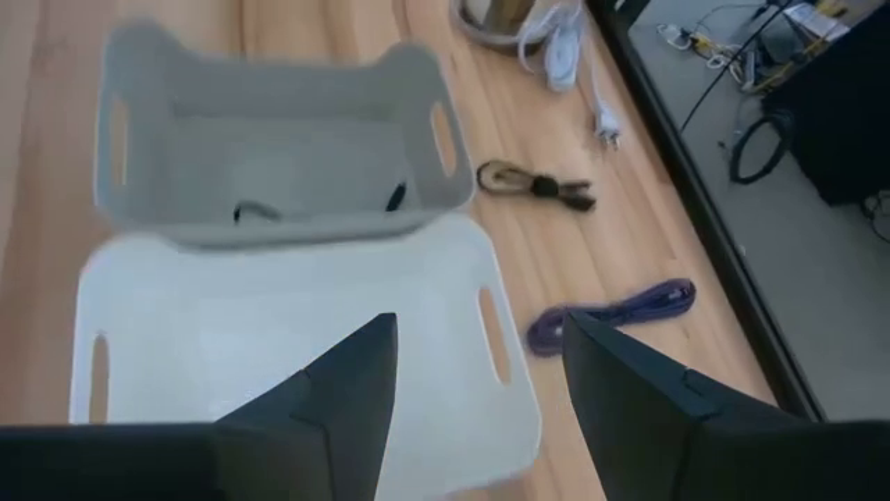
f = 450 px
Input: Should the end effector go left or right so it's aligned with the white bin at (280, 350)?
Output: Left.
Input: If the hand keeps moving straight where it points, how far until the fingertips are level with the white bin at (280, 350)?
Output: 13.8cm.
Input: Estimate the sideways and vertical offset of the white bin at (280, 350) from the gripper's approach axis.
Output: Left by 10.8cm / down by 9.4cm.
